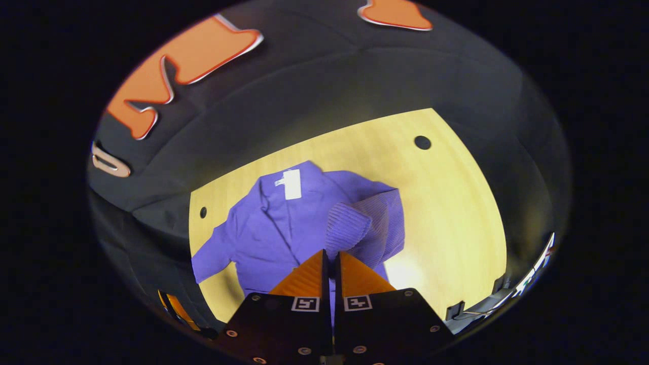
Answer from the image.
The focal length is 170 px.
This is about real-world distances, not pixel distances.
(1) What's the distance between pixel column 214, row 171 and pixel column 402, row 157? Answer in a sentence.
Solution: They're about 62.5 centimeters apart.
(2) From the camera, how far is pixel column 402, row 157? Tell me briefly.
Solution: 40.9 centimeters, roughly.
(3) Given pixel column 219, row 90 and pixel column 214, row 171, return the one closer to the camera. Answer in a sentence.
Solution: That's pixel column 219, row 90.
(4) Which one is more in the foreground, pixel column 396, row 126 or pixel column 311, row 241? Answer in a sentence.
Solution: Pretty sure it's pixel column 311, row 241.
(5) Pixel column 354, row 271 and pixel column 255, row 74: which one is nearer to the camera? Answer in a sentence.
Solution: It looks like pixel column 354, row 271 is nearer.
